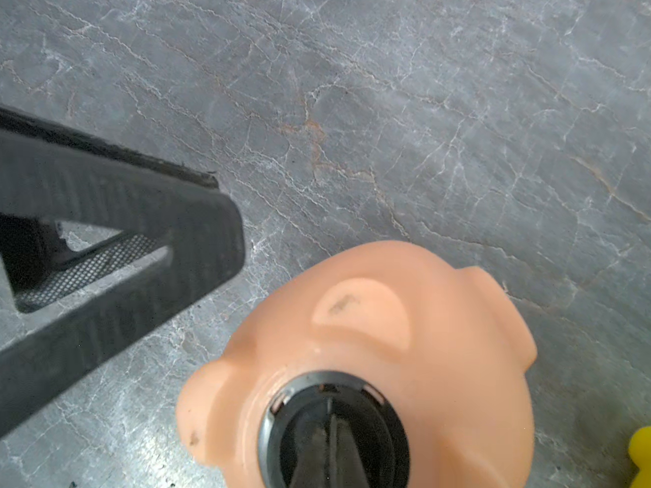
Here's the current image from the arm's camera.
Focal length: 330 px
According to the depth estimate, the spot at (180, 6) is 0.239 m from the camera.
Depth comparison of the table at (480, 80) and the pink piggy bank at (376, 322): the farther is the table.
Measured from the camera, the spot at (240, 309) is 0.197 m away.
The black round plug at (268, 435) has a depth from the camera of 0.096 m.
